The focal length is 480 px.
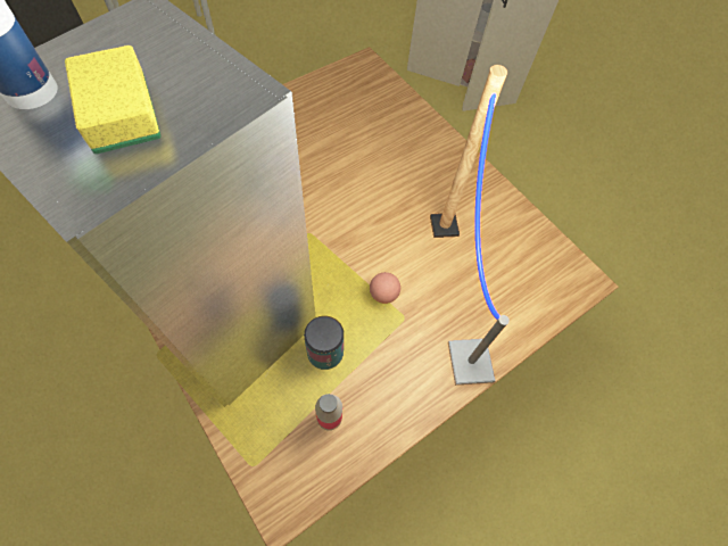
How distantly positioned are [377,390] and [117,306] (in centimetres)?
125.2

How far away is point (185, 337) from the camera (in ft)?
2.037

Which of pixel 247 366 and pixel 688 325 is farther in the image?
pixel 688 325

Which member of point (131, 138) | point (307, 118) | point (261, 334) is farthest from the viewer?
point (307, 118)

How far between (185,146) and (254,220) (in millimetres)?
144

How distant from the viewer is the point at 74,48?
489mm

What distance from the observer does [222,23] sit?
8.357ft

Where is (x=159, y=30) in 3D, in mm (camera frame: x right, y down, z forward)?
(-217, -258, 509)

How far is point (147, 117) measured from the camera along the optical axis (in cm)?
41.4

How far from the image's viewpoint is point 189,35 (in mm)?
507

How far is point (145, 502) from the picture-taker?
1.472 meters

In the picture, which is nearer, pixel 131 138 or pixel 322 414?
pixel 131 138

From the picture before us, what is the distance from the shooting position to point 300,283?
0.800m

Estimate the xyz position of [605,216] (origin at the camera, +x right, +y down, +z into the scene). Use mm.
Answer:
(1044, -243, 2066)

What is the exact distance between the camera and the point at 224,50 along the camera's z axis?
0.498 m

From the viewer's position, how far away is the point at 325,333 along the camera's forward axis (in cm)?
87.7

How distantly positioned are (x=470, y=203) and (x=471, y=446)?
866 mm

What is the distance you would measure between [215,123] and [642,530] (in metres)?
1.738

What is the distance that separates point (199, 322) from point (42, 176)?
0.869ft

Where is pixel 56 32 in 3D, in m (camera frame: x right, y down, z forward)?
(-1.038, -0.811, 1.614)

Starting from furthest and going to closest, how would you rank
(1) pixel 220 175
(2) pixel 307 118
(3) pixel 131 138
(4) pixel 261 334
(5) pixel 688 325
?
(5) pixel 688 325
(2) pixel 307 118
(4) pixel 261 334
(1) pixel 220 175
(3) pixel 131 138

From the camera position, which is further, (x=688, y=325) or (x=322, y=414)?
(x=688, y=325)

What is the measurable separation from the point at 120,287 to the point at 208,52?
0.256 meters
